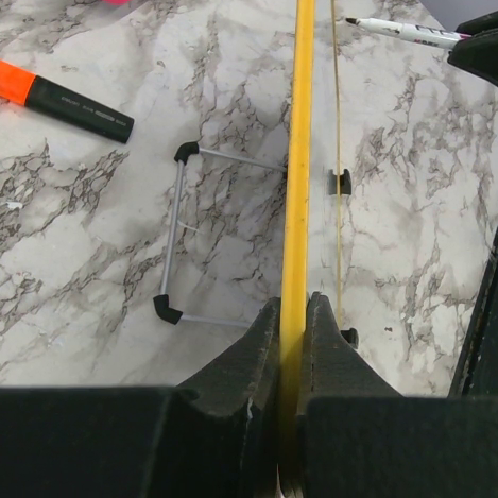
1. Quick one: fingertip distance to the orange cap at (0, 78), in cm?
31.0 centimeters
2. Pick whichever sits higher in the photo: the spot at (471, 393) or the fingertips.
the fingertips
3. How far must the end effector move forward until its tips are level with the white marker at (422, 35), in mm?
198 millimeters
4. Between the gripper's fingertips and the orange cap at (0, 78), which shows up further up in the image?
the orange cap at (0, 78)
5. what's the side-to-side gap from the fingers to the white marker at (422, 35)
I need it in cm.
7.2 centimeters to the right
